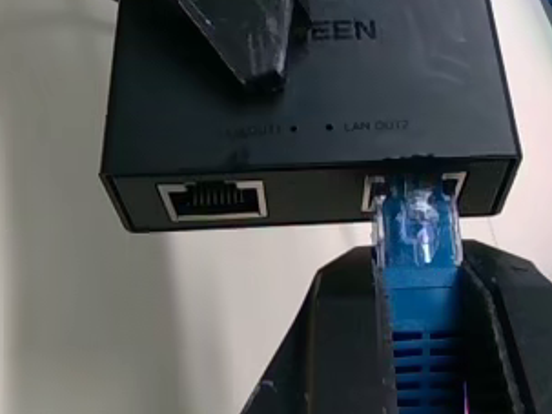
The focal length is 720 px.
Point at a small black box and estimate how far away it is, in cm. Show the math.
Location: (396, 88)
Edges: (111, 84), (502, 65)
Size in the image = √((502 - 111)² + (84 - 65)²) = 391 px
True size ≈ 6.0 cm
Depth = focal length · true size / size in the image = 720 · 6.0 / 391 = 11.0 cm
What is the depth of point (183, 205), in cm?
11.0
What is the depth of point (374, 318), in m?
0.075
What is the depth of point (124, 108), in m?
0.105
